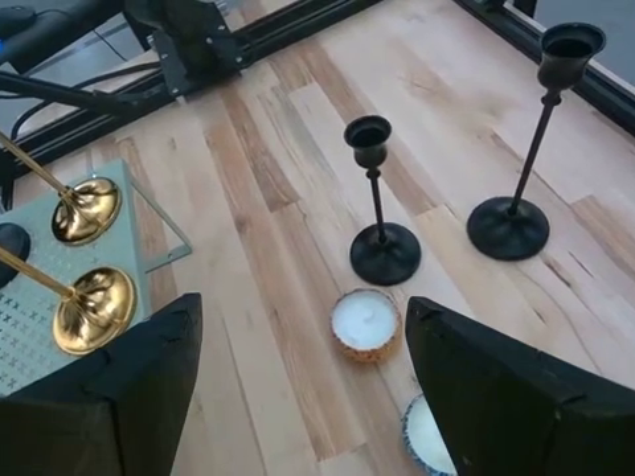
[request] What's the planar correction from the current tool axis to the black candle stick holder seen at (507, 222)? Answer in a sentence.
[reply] The alignment correction needed for the black candle stick holder seen at (507, 222) in the tool frame is 211 mm right and 67 mm down.
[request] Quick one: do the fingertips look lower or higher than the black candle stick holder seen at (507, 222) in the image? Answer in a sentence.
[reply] In the image, the fingertips appear lower than the black candle stick holder seen at (507, 222).
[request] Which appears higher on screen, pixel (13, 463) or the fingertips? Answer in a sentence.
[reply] The fingertips are higher in the photo.
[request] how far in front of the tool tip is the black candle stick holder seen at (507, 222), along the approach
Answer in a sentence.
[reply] The approach-axis offset between the TCP and the black candle stick holder seen at (507, 222) is 278 mm.
